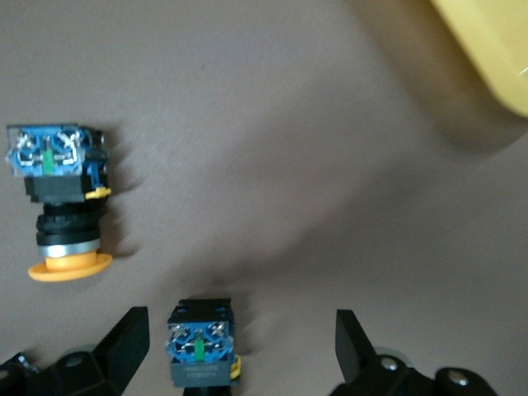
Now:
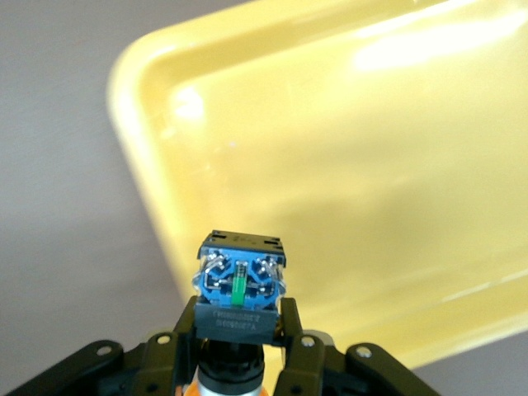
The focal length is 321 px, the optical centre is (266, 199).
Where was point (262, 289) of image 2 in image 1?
moved
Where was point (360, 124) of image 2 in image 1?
out of view
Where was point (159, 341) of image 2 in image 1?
on the gripper
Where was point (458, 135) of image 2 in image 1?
out of view
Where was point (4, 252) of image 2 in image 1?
[139, 58]
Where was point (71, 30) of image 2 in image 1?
out of view
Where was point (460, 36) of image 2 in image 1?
out of view
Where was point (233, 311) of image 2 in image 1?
moved
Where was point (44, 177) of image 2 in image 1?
out of view
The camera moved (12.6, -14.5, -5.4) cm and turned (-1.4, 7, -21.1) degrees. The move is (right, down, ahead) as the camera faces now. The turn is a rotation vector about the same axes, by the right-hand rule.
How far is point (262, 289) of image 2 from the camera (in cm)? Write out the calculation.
Same point in image 1: it moved, so can't triangulate
Depth ~ 13.0 cm
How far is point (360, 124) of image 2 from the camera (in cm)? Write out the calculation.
Same point in image 1: out of view, so can't triangulate
Depth ~ 22.6 cm
